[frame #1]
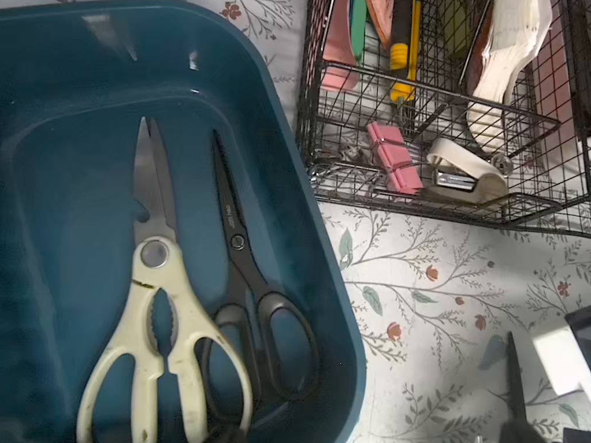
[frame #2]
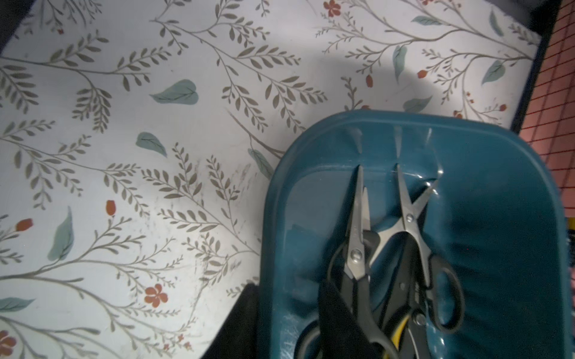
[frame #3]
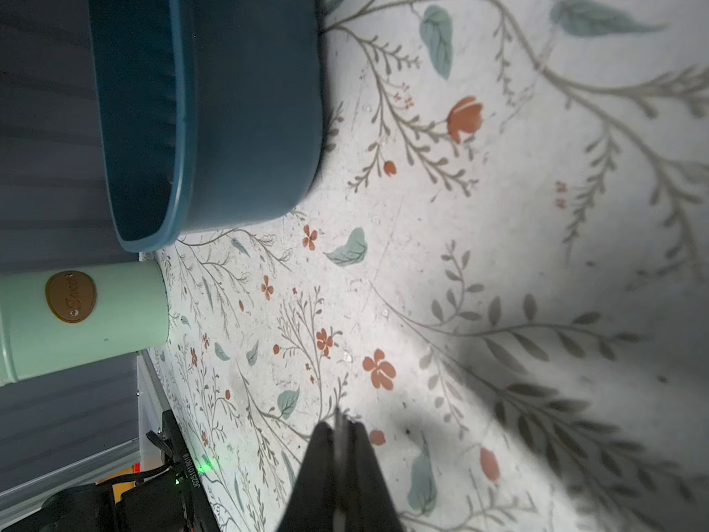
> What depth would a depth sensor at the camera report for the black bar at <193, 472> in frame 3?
The depth is 34.9 cm.
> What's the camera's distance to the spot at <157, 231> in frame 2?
13.9 cm from the camera.
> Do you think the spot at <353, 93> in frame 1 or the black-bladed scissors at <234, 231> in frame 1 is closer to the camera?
Going with the black-bladed scissors at <234, 231> in frame 1.
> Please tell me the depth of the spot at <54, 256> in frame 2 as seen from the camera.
The spot at <54, 256> in frame 2 sits about 13.0 cm away.
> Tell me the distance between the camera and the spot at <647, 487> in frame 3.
The depth is 7.7 cm.
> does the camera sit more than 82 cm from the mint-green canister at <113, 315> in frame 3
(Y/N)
N
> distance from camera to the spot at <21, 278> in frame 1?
Roughly 24.1 cm from the viewpoint.
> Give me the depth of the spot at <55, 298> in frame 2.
Its depth is about 12.8 cm.
